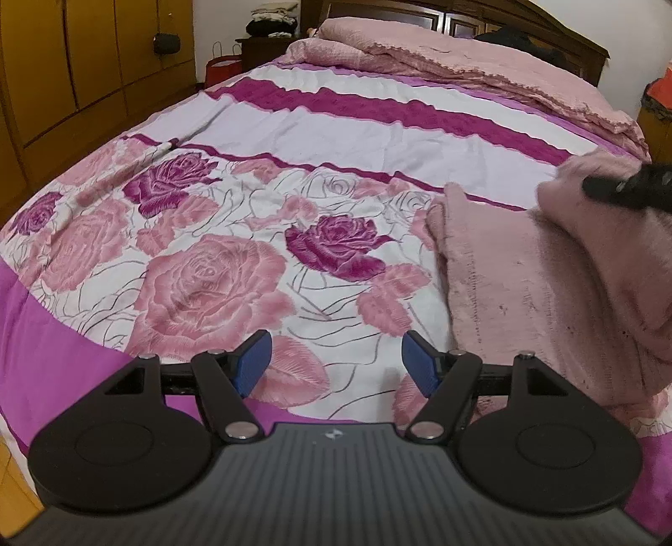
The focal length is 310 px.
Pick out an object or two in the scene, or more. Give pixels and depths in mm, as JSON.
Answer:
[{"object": "red bag", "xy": [223, 67], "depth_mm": 1576}, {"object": "folded pink blanket", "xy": [441, 59], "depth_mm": 890}, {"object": "pale pink knitted sweater", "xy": [525, 290], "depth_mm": 216}, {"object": "rose-patterned bed cover", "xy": [210, 251], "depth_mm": 239}]

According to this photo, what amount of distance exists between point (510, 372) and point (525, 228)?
0.796ft

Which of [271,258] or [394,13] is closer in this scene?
[271,258]

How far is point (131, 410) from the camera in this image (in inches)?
2.24

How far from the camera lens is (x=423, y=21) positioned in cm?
145.4

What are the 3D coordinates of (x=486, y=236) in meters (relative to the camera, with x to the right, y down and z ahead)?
(0.131, -0.023, 0.251)

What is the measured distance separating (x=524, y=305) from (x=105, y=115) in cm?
217.1

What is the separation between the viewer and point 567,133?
708 mm

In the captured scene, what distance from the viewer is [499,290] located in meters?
0.209

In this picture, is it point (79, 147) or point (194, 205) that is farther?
point (79, 147)

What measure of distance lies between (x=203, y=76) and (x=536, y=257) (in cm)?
268.6

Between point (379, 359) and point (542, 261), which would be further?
point (542, 261)

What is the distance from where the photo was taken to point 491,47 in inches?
44.11

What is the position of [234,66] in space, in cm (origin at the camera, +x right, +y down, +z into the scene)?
(-63.4, -123.2, 161.4)

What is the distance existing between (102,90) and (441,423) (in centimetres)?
216.7

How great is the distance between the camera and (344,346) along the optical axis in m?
0.191

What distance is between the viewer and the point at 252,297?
214 millimetres

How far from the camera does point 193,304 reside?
0.206 metres
